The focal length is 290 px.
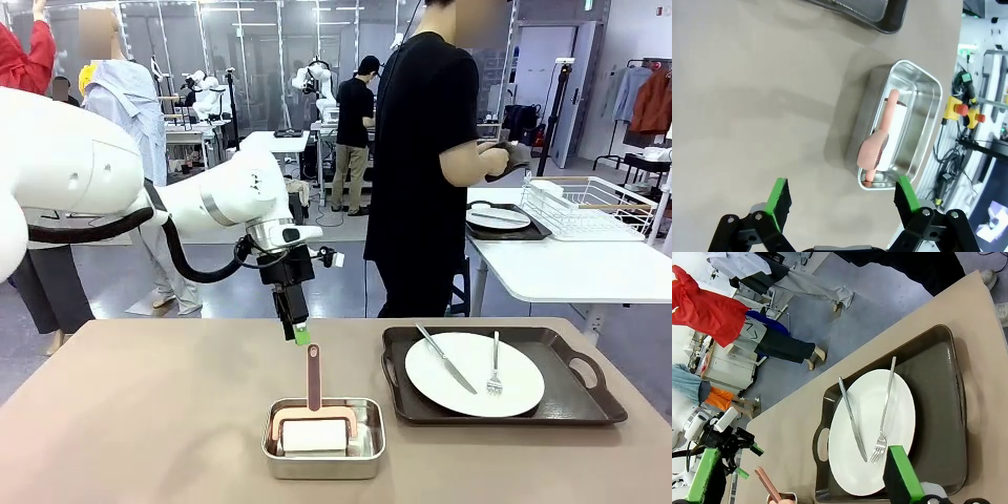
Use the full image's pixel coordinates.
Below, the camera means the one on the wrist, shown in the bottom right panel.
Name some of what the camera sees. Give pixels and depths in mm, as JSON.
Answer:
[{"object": "dark tray", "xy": [937, 413], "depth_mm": 469}]

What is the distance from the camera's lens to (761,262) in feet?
7.302

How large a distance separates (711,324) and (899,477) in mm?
2607

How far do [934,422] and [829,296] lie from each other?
7.599 ft

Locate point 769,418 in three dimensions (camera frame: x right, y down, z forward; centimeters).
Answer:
(-27.1, 15.8, 110.3)

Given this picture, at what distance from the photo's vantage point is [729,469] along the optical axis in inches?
27.00

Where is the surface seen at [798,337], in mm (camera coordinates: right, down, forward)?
(-501, -496, 3513)

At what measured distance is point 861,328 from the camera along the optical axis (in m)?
2.383

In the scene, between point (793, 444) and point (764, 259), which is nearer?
point (793, 444)

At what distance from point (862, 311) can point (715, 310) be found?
1285 millimetres

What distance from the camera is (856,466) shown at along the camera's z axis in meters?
0.580

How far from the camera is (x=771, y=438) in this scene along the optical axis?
102.9 centimetres

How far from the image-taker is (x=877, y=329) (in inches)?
85.73

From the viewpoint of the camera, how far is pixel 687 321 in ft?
7.811

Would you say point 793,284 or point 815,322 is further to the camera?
point 815,322

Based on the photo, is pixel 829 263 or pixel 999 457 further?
pixel 829 263

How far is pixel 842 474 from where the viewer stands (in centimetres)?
59.6

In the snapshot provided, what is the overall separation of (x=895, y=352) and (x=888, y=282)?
1.831 meters
